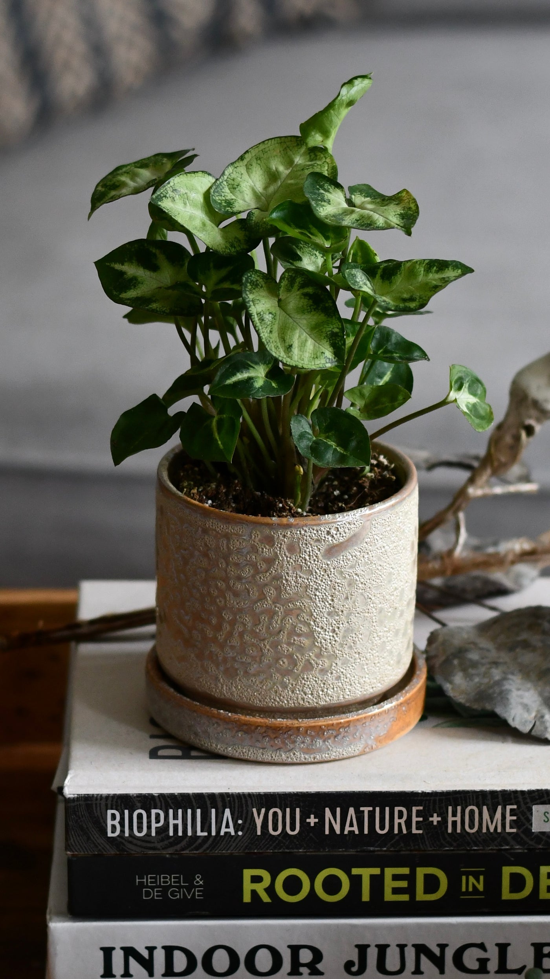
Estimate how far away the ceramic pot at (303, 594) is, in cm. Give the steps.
Edges: (376, 444), (376, 697)
True size ≈ 10.3 cm
Size in pixels = 697 - 444 = 253 px
Focal length ≈ 2780 px
Depth = focal length × true size / size in pixels = 2780 × 10.3 / 253 = 113.2 cm
